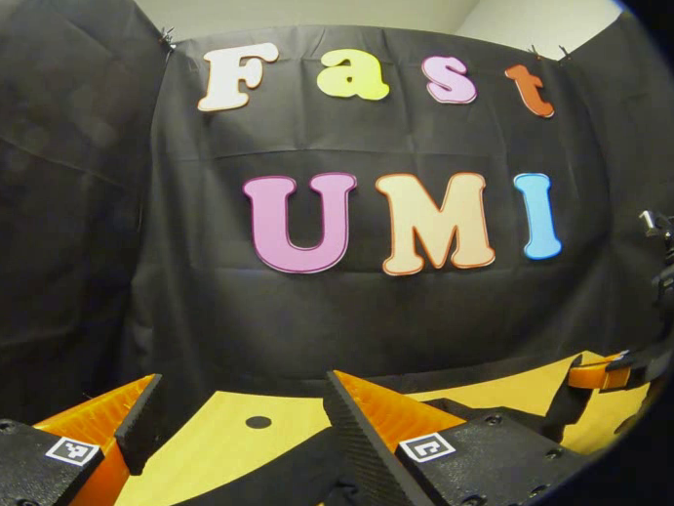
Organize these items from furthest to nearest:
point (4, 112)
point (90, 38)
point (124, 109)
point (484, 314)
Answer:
point (484, 314)
point (124, 109)
point (90, 38)
point (4, 112)

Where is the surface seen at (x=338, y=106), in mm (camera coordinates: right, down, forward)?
(31, -478, 819)

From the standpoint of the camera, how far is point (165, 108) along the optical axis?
808 mm

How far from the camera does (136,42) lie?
1.897 feet

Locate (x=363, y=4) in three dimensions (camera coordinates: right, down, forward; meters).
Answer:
(0.368, -1.863, 1.461)

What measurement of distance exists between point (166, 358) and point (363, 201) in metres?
0.761

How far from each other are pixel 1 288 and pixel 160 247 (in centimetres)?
54.4

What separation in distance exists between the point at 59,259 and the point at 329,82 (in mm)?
911

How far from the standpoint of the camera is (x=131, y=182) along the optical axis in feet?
2.248

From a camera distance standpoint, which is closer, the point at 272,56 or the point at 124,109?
the point at 124,109

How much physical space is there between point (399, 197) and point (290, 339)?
1.674 ft

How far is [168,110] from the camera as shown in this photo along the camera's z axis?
0.810 m

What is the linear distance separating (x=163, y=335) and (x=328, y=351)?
0.479 meters

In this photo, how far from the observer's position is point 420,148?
2.663 ft

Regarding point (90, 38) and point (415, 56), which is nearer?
point (90, 38)

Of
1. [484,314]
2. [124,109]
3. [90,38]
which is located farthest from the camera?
[484,314]

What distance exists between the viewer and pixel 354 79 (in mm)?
828

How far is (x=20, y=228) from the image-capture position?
12.08 inches

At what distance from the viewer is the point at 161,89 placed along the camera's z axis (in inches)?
31.58

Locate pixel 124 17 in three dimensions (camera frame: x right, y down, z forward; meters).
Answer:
(-0.549, -0.794, 0.478)

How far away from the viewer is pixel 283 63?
828mm

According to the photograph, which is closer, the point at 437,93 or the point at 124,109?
the point at 124,109

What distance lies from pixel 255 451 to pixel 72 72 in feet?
3.068
